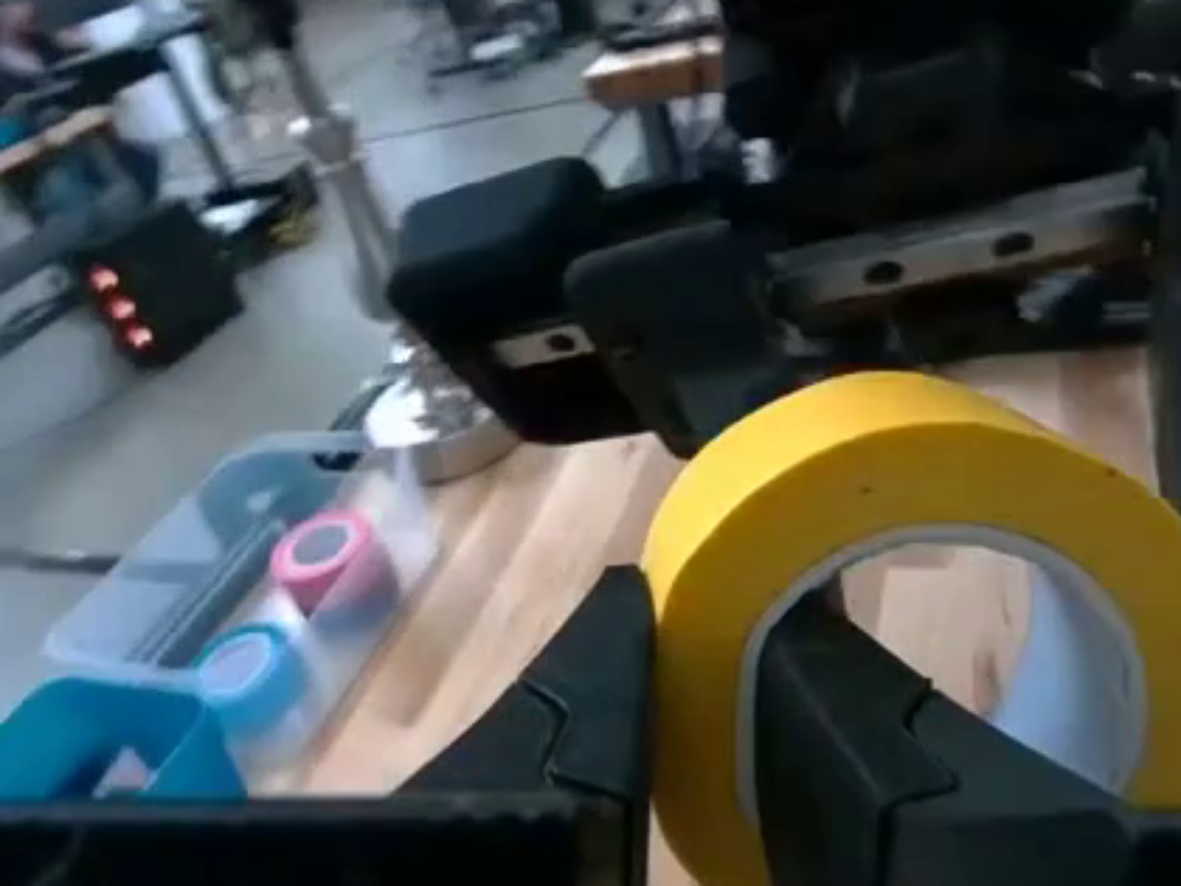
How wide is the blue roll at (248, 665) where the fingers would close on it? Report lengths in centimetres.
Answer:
5.2 cm.
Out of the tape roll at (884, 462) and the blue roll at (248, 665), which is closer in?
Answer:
The tape roll.
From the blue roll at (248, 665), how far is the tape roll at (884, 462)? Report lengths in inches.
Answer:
18.2 in.
